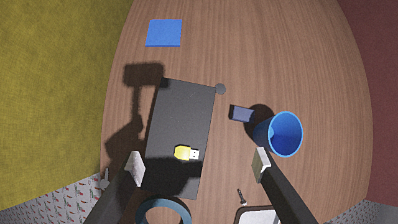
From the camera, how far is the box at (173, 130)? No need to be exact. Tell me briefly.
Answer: About 21 cm from the camera.
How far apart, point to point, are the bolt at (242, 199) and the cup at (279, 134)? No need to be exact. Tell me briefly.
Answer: That's roughly 15 cm.
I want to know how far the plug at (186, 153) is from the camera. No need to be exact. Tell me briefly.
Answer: It's 20 cm away.
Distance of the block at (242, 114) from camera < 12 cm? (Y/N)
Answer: N
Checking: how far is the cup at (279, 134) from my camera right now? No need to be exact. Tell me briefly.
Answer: It's 28 cm away.
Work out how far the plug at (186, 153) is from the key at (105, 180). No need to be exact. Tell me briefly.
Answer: 20 cm
